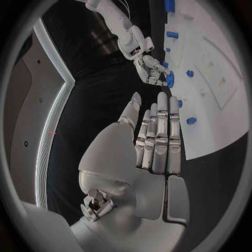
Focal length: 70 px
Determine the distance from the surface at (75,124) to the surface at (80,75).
Around 100.0 cm, point to point.

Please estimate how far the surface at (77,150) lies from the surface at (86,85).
Around 94.3 cm.

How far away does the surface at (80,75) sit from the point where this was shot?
Around 124.0 cm.

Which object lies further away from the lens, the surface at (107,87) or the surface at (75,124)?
The surface at (107,87) is farther.

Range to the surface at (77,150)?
Roughly 72.4 cm.

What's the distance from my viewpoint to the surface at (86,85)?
Around 112.1 cm.

